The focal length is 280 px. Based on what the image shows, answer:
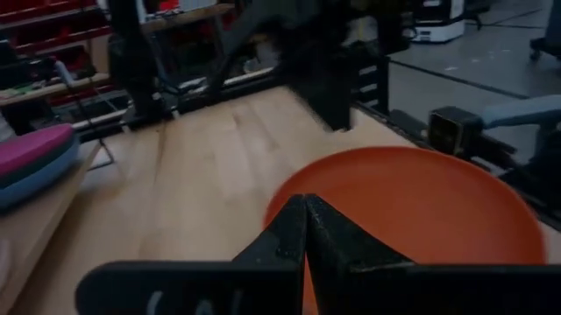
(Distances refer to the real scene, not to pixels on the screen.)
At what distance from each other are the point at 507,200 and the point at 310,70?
185mm

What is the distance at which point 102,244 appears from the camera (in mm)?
313

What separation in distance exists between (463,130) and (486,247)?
4.89 inches

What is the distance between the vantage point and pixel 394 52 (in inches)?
28.35

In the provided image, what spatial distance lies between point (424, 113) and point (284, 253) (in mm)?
2268

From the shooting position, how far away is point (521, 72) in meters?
2.309

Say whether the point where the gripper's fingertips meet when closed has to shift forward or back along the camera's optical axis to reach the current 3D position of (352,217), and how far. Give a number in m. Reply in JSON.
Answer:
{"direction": "forward", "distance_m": 0.156}

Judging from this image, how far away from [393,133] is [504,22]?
422.8 centimetres

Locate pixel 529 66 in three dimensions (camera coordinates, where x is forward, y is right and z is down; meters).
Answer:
(2.372, 2.088, -0.796)

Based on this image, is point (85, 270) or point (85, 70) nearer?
point (85, 270)

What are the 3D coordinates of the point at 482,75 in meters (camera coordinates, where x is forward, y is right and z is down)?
(2.381, 1.695, -0.717)

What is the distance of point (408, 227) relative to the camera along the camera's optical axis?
242 millimetres

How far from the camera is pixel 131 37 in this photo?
0.526 meters

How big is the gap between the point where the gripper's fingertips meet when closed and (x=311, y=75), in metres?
0.164

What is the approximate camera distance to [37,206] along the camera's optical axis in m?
0.326

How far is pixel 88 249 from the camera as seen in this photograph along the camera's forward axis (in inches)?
12.14

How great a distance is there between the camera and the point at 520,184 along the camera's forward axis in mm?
259

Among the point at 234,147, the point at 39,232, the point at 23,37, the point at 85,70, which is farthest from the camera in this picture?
the point at 23,37

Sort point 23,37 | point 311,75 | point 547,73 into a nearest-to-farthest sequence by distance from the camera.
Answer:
point 311,75 < point 547,73 < point 23,37

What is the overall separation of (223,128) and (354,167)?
0.293 metres

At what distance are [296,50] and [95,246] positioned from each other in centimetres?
29.8

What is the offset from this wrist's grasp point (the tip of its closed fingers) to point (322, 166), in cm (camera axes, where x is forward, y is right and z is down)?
(20.2, 3.3, -1.2)

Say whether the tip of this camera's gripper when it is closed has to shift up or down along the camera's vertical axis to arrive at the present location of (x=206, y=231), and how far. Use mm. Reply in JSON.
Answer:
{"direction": "down", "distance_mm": 56}

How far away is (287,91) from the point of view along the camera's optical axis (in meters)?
0.626

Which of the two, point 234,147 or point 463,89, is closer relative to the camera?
point 234,147

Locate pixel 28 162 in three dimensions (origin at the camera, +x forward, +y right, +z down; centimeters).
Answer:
(31.2, -28.2, 0.2)
